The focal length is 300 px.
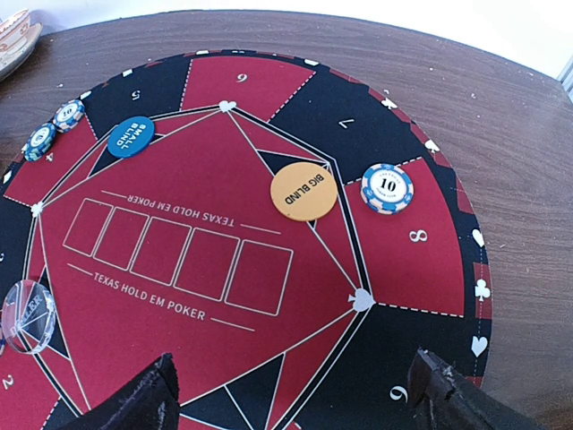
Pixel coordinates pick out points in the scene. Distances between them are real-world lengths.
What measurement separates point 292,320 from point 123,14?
561mm

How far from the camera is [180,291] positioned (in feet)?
0.62

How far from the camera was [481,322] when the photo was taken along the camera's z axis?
0.18 m

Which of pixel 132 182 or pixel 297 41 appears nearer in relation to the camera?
pixel 132 182

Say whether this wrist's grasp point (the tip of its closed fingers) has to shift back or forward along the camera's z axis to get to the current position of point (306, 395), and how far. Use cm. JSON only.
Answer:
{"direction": "forward", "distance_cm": 6.8}

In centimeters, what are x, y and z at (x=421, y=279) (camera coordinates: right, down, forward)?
(9.0, 4.6, 19.3)

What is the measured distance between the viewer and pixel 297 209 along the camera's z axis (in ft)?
0.70

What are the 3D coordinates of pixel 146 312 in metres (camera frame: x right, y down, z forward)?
(-0.097, 0.067, 0.182)

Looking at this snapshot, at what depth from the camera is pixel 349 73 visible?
0.29 metres

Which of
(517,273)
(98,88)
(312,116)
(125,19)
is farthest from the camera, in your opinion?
(125,19)

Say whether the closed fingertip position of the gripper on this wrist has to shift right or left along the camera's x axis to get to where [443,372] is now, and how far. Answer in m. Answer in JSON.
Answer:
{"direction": "right", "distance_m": 0.043}

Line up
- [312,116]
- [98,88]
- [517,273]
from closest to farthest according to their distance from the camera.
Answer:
[517,273] < [312,116] < [98,88]

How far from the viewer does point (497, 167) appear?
0.24 m

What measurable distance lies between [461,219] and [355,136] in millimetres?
112

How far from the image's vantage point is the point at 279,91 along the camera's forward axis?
27.5 centimetres

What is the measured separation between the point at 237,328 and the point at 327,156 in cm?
14.6

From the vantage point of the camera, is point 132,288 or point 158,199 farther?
point 158,199

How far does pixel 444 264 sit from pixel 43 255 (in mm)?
320

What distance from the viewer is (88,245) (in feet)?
0.66

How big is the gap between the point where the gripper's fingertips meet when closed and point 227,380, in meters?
0.10

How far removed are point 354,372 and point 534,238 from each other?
0.647ft

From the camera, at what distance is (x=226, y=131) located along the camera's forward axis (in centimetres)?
25.2

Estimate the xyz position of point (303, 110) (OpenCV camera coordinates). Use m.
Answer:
(0.011, -0.092, 0.263)

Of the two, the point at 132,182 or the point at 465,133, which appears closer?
the point at 132,182

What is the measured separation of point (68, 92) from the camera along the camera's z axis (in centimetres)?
29.5

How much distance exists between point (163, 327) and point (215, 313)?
0.122ft

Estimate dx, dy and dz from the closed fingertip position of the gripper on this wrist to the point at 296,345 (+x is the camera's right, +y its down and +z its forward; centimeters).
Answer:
(0.2, 2.7, 8.3)
